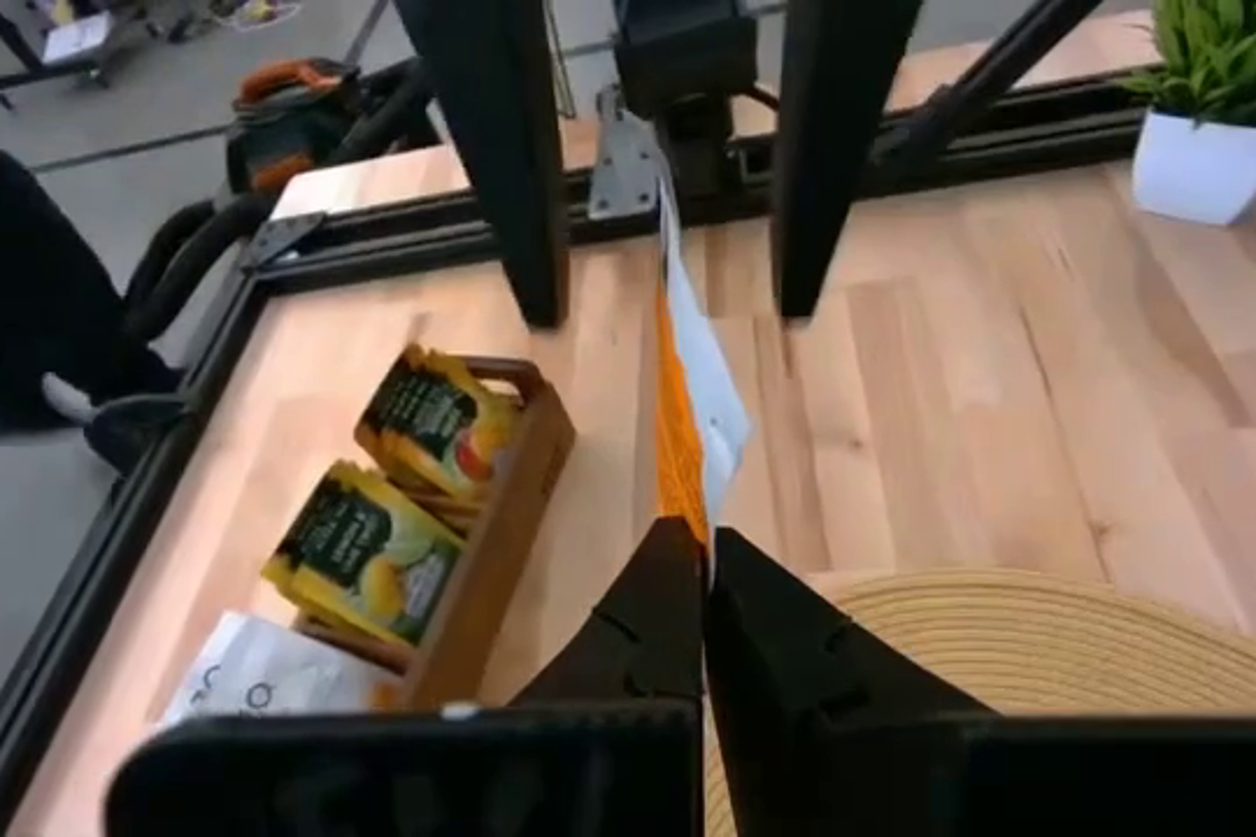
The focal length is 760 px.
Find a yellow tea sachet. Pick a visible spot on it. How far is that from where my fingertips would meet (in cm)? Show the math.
Where the fingertips would meet: at (709, 557), depth ≈ 11.0 cm
Yellow tea sachet: at (433, 428), depth ≈ 39.2 cm
Ahead = object depth - fingertip depth = 39.2 - 11.0 = 28.2 cm
Right of the fingertips ≈ -11.7 cm
Down from the fingertips ≈ -1.7 cm
Distance = √(ahead² + right² + down²) = √(28.2² + (-11.7)² + (-1.7)²) = 30.6 cm
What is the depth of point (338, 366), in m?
0.538
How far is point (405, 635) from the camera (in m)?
0.359
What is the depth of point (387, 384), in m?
0.390
